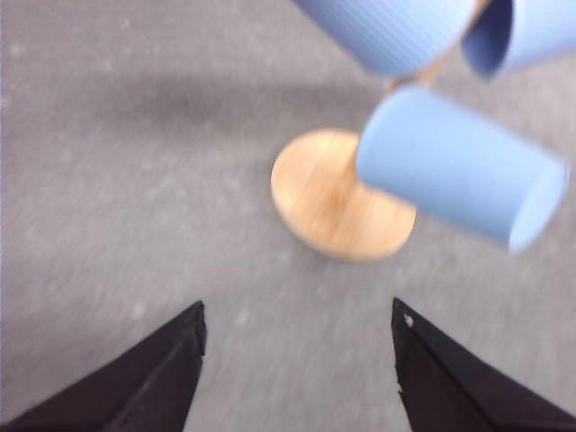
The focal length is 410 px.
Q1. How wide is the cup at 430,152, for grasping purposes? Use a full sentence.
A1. To grasp the cup at 430,152, the gripper must open about 2.6in.

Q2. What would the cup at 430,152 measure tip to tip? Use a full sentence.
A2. Measured end to end, the cup at 430,152 is approximately 5.1in.

